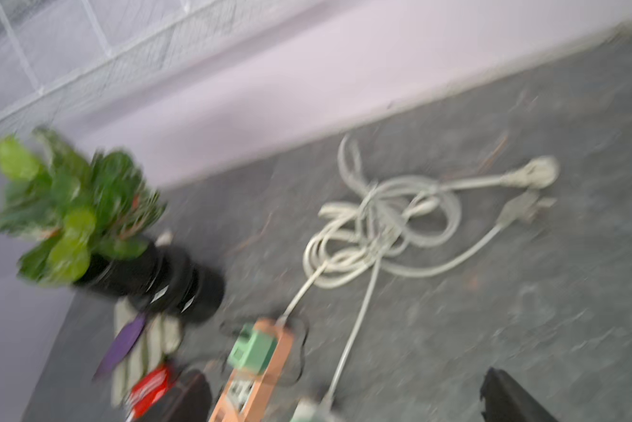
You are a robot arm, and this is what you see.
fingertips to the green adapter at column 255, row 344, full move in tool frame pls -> Left by 0.103 m, down by 0.211 m, forward by 0.205 m.
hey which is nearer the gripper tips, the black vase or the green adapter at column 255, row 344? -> The green adapter.
